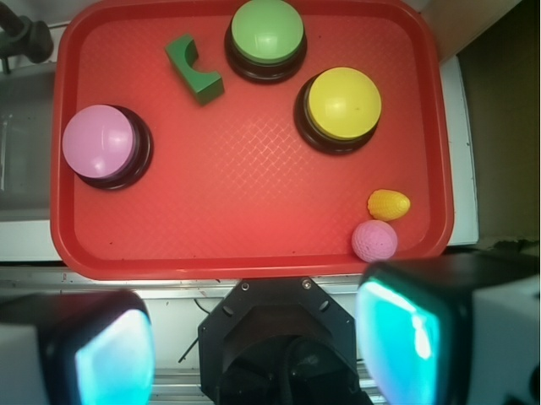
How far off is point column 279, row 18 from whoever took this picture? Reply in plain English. Approximately 25.8 centimetres.
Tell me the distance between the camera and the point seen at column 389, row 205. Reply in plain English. 25.8 centimetres.
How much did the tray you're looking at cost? I can't tell the tray's price from a photo.
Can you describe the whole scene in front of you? A red tray lies below my gripper, holding three domed buttons with dark bases in pink, green and yellow. A green block with a curved cutout sits near the top, and a small yellow object and a textured pink ball are close together at the lower right. The lit ends of my gripper show at the bottom of the view.
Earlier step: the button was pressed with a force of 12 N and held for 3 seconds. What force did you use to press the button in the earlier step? I pressed the button with a force of 12 N.
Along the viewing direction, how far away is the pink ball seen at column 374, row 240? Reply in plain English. I'd estimate 24.9 centimetres.
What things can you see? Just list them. Tray, three domed buttons, curved block, textured ball, small yellow object, gripper.
